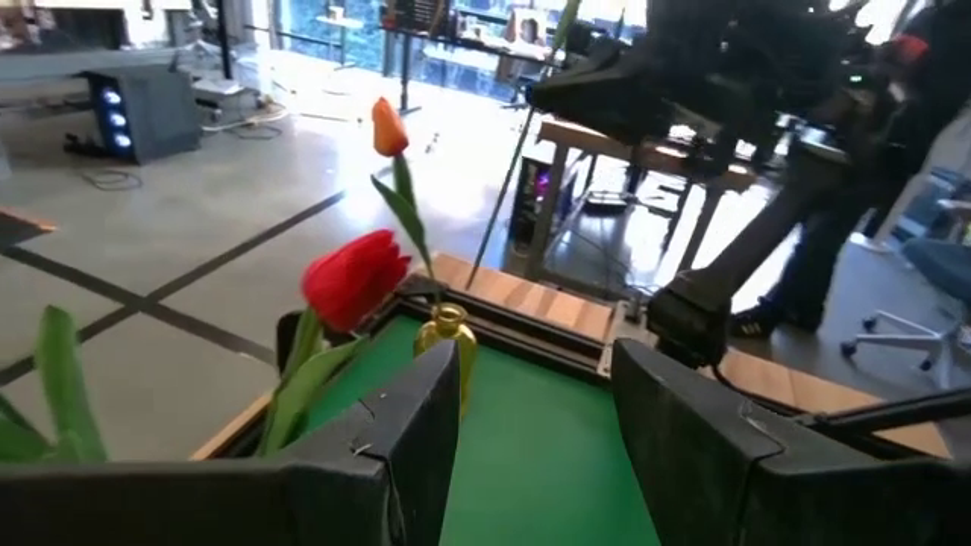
**Is the leaf at x=55, y=351 located on the left relative to the gripper in this image? Reply YES or NO.**
YES

**How far is it, along the gripper's heading, from the fingertips to the leaf at x=55, y=351 in cm?**
6.6 cm

